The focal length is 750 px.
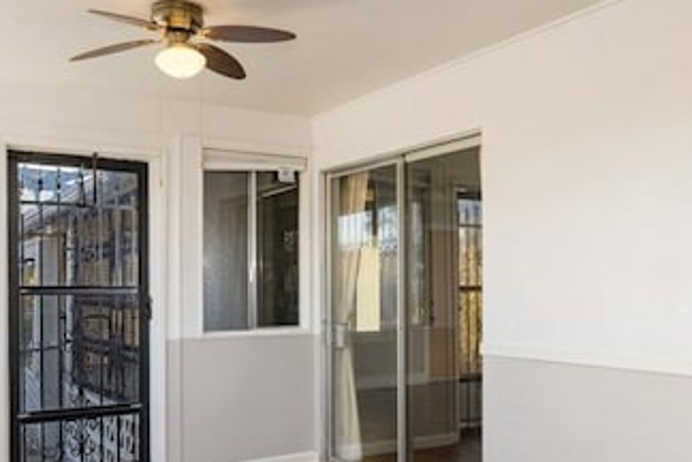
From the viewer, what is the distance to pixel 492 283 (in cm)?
409

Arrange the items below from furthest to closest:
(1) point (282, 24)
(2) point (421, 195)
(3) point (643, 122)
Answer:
(2) point (421, 195) → (1) point (282, 24) → (3) point (643, 122)

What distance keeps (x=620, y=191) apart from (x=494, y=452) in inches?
63.5

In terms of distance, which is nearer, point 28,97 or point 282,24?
point 282,24

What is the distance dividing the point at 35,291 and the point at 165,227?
0.90 metres

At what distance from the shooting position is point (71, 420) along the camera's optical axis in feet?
16.6

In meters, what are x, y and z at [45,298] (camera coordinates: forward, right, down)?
(5.01, -1.89, 0.45)

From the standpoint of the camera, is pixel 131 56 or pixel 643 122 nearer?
pixel 643 122

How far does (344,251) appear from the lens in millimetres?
5588

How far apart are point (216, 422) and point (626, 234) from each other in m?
3.28

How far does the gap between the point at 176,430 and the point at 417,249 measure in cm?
208

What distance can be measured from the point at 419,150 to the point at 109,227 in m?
2.15

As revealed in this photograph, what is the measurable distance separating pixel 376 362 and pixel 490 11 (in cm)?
256

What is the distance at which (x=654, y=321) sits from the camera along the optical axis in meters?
3.08

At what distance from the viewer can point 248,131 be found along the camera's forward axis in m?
5.60

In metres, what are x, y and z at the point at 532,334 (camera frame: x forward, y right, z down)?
(3.76, 0.97, 0.53)

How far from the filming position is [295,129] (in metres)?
5.79

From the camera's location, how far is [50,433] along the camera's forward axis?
499 centimetres

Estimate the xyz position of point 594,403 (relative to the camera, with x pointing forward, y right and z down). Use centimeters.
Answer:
(335, 117, 80)

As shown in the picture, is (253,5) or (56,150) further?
(56,150)

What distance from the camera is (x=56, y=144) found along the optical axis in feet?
16.4

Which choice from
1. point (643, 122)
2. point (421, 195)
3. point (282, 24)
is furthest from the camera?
point (421, 195)

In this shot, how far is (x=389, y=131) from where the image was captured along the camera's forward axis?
4.96 meters
